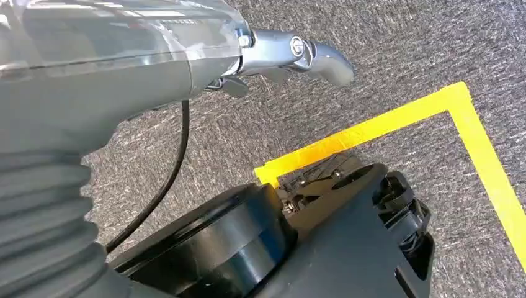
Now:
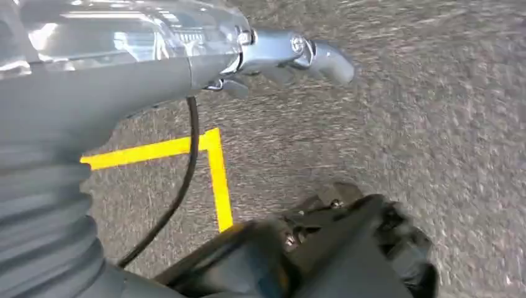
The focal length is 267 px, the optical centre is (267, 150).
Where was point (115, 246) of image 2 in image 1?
[100, 229]
